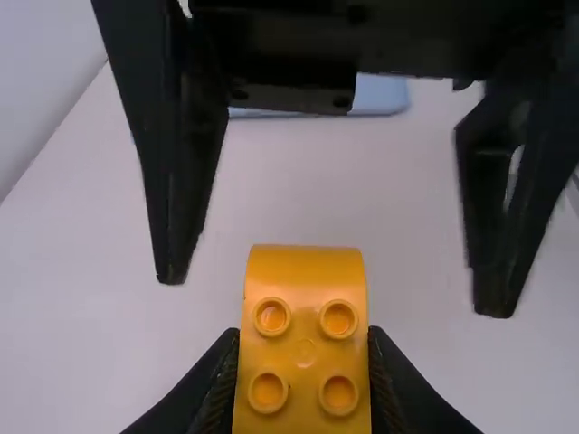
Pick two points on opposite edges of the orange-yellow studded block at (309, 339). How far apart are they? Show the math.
True size ≈ 3.0 cm
Opposite edges: (241, 339), (366, 339)
Size in the image = 366 − 241 = 125 px
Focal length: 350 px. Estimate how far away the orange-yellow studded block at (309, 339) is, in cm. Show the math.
Depth = focal length × true size ÷ size in the image = 350 × 3.0 ÷ 125 = 8.4 cm
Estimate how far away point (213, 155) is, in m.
0.128
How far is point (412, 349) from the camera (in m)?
0.293
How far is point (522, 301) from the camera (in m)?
0.310
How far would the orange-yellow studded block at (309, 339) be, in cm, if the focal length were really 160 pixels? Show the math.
Depth = focal length × true size ÷ size in the image = 160 × 3.0 ÷ 125 = 3.8 cm
